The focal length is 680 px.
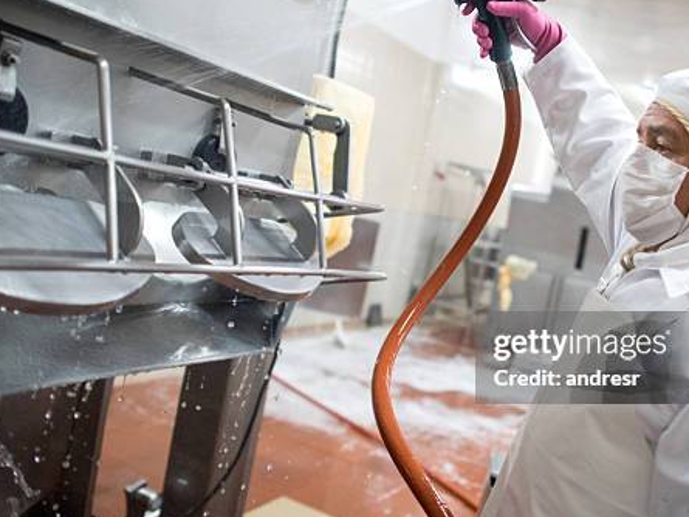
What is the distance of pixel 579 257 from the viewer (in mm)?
3814

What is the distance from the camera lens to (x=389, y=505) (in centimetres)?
197

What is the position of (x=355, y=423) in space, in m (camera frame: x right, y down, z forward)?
(0.04, 0.65, 2.68)

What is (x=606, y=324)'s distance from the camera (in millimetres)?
904

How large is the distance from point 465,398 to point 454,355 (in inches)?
34.7

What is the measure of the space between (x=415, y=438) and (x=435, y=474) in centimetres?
37

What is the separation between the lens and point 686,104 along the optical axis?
0.85 metres

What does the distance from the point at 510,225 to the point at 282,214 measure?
3456 millimetres

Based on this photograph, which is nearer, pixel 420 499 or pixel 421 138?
pixel 420 499

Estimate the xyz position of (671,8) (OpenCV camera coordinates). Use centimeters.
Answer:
(85, -65, 171)

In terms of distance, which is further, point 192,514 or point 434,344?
point 434,344

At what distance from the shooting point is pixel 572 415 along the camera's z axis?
0.87 metres

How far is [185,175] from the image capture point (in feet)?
2.21

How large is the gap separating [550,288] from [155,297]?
10.4ft

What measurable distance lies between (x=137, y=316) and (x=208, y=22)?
1.28 ft

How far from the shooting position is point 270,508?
1.85m

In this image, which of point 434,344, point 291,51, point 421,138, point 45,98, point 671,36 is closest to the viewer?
point 45,98

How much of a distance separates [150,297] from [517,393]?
0.61 m

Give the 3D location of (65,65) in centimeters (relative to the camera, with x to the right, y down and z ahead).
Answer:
(-30, -21, 74)

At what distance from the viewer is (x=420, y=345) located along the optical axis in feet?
14.0

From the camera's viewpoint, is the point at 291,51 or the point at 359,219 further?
the point at 359,219

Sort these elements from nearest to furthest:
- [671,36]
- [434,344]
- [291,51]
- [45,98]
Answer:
[45,98]
[291,51]
[671,36]
[434,344]

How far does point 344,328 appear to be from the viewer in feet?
12.4
